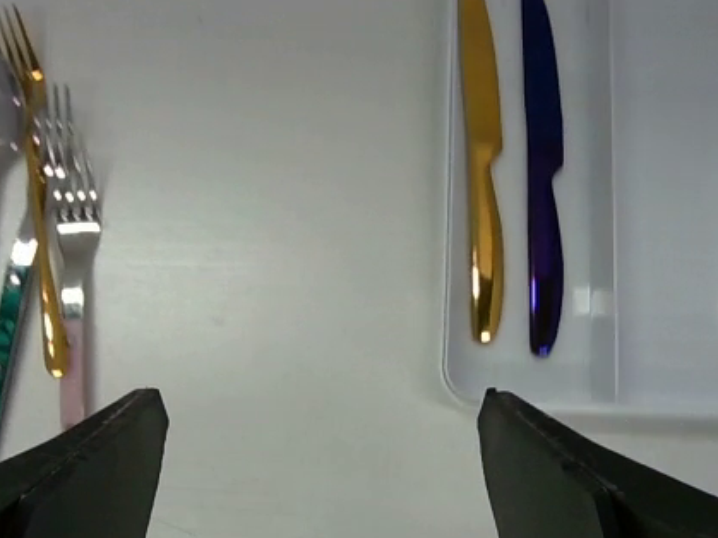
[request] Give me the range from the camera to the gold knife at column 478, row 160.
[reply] 36.3cm
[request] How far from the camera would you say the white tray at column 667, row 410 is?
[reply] 34.0cm
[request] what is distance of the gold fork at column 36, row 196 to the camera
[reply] 36.2cm
